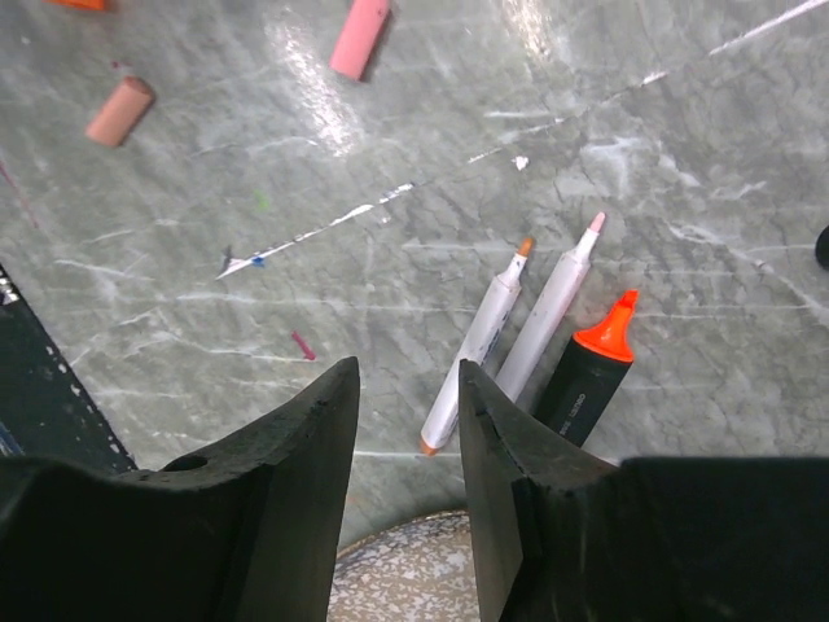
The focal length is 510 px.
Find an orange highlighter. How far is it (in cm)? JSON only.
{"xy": [597, 359], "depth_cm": 20.9}
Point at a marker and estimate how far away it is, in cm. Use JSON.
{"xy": [505, 288], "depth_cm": 21.2}
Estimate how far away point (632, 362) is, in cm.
22.5
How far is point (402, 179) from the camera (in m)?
0.21
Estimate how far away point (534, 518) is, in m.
0.05
